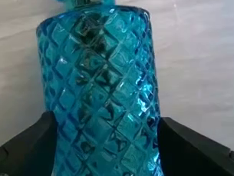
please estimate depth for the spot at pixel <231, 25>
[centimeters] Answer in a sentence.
From where the picture was taken, the spot at pixel <231, 25> is about 14 cm away.

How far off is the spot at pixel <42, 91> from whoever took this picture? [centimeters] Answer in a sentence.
The estimated depth of the spot at pixel <42, 91> from the camera is 12 cm.

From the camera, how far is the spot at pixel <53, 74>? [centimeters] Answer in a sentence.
In camera coordinates, the spot at pixel <53, 74> has a depth of 10 cm.

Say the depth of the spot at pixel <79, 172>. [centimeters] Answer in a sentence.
From the viewpoint of this photo, the spot at pixel <79, 172> is 10 cm away.

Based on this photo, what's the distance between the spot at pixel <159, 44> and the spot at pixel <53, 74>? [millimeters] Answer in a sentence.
From the spot at pixel <159, 44> to the spot at pixel <53, 74> it is 62 mm.

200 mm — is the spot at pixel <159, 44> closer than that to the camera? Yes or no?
yes

